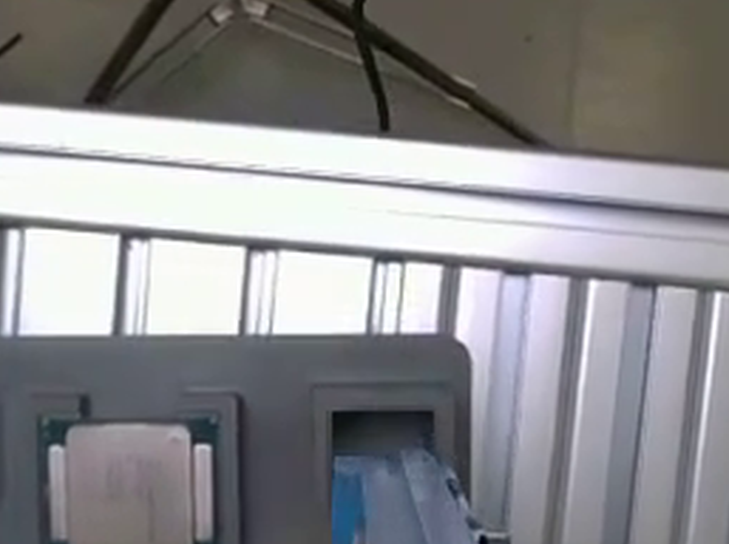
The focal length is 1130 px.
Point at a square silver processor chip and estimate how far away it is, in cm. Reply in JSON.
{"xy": [120, 477], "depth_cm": 33.1}
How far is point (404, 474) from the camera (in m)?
0.22
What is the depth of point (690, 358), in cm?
35.3
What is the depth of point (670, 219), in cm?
35.1
